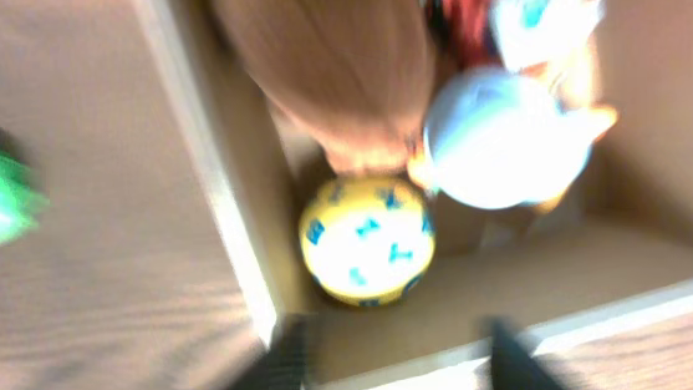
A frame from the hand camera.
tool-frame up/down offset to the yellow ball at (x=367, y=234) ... 1 inch down.
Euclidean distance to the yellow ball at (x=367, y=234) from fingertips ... 3 inches.
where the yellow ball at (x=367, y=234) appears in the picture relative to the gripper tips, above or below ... Above.
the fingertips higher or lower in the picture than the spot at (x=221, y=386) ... Higher.
